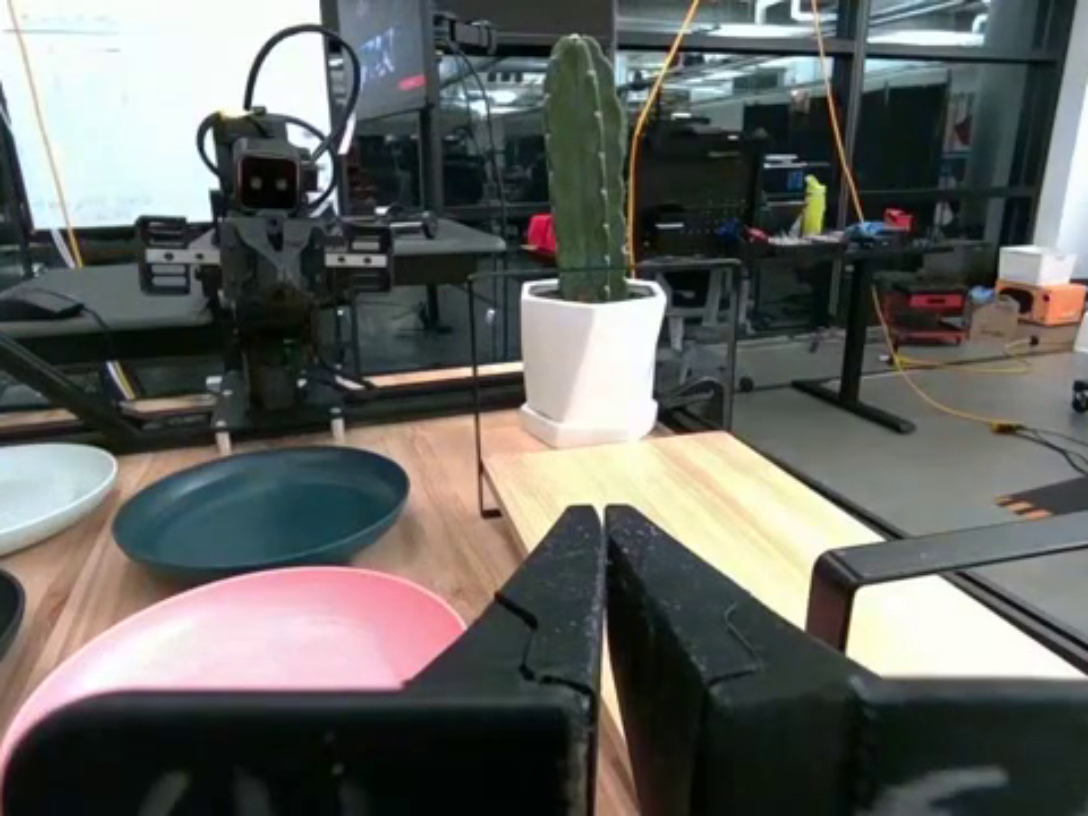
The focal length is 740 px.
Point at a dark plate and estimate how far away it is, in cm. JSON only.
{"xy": [295, 506], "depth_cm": 57.0}
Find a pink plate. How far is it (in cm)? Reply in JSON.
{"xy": [304, 626], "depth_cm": 42.4}
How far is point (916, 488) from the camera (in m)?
2.567
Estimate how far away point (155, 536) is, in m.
0.502
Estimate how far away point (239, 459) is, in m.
0.595
